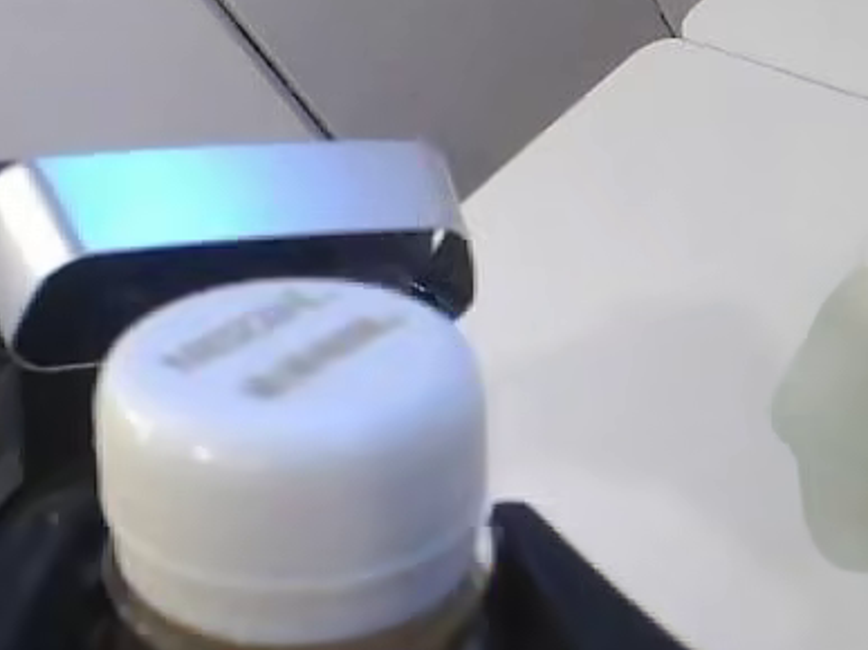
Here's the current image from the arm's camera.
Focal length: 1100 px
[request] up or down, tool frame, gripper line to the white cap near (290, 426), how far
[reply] I'd say 2.8 cm up.
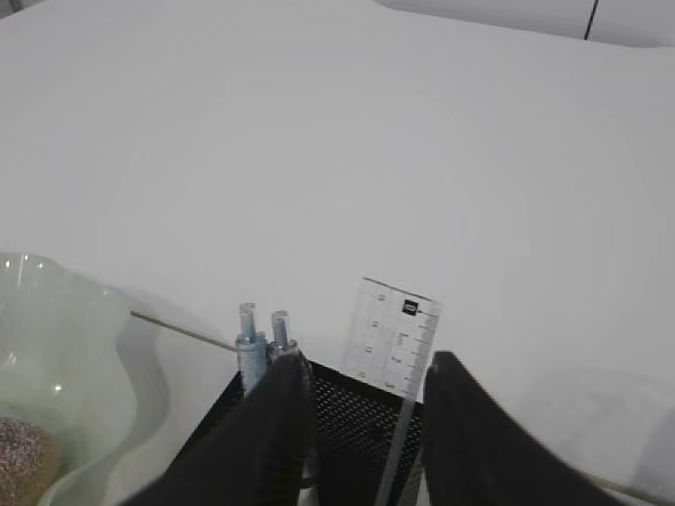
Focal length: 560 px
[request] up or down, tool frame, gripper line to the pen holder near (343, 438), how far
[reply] I'd say 7.5 cm down.
